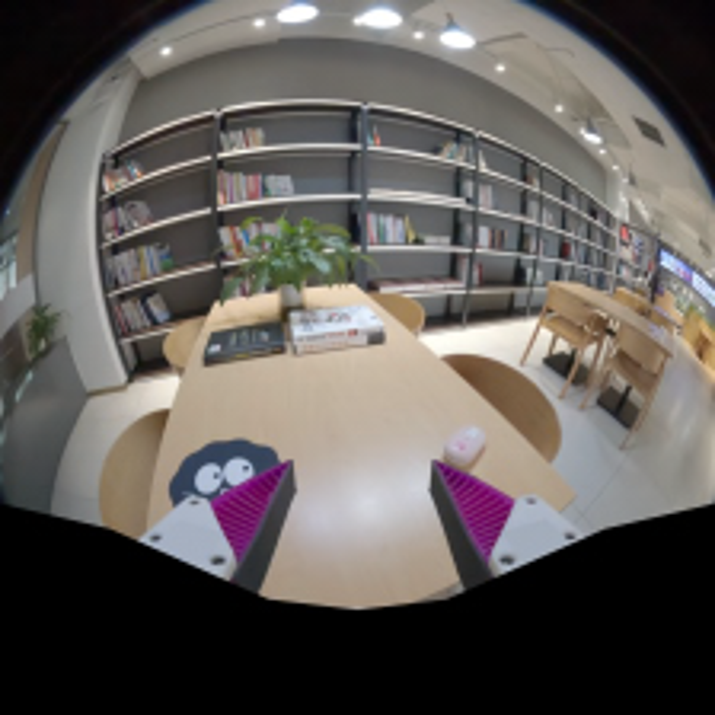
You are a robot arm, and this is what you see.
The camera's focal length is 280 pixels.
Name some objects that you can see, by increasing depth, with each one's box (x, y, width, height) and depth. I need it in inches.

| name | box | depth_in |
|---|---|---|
| black cartoon mouse pad | [169, 440, 112, 68] | 16.0 |
| pink computer mouse | [444, 425, 41, 44] | 16.6 |
| wooden chair | [444, 354, 118, 109] | 27.1 |
| green potted plant | [220, 217, 157, 102] | 30.6 |
| black book | [204, 322, 80, 42] | 30.8 |
| wooden chair | [163, 316, 41, 57] | 38.1 |
| wooden chair | [370, 294, 55, 41] | 49.4 |
| wooden chair | [520, 281, 86, 118] | 64.7 |
| metal bookshelf | [96, 99, 546, 249] | 93.1 |

